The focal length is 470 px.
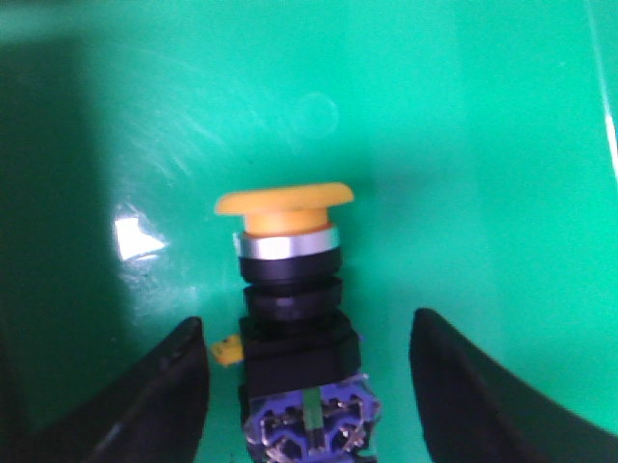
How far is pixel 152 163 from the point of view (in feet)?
0.479

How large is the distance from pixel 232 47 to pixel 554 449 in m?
0.136

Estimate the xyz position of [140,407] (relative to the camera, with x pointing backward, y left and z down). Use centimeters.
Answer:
(-7.5, 2.6, 2.9)

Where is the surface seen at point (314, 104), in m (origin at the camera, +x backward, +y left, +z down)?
(-0.157, -0.003, -0.038)

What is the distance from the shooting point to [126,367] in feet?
0.467

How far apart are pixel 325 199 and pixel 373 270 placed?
4.9cm

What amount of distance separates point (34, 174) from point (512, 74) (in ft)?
0.529

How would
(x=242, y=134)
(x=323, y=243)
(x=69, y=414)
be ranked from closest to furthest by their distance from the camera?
(x=69, y=414) → (x=323, y=243) → (x=242, y=134)

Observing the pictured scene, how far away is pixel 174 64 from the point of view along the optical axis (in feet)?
0.487

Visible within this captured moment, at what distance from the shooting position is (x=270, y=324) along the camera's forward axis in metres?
0.127

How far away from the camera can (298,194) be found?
0.388 ft

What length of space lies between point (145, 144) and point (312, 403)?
0.295ft

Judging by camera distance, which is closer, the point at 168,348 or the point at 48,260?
the point at 168,348

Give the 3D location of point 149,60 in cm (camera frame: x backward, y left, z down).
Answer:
(-14.7, 4.8, -4.9)

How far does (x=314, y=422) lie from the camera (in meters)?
0.125

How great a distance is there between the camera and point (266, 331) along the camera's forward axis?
0.127m

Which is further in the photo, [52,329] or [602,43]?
[602,43]

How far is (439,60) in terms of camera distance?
0.167 meters

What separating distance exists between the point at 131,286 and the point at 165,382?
67 mm

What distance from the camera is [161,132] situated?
0.482ft

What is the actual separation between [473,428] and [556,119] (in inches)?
5.52

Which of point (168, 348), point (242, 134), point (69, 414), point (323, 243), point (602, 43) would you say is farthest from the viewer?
point (602, 43)

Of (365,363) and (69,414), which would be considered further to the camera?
(365,363)
